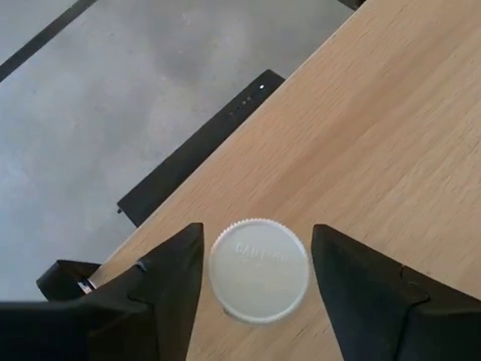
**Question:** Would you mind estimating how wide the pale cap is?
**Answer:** 0.026 meters

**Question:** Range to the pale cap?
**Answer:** 0.081 meters

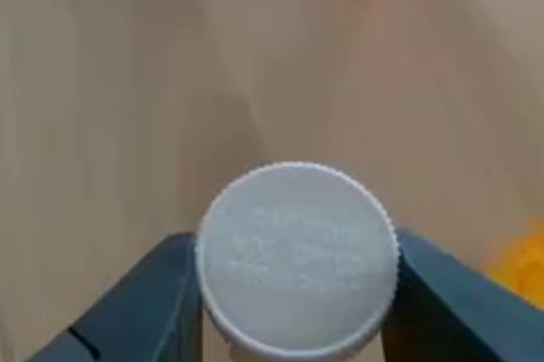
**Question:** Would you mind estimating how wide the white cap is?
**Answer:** 0.026 meters

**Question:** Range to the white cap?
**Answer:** 0.094 meters

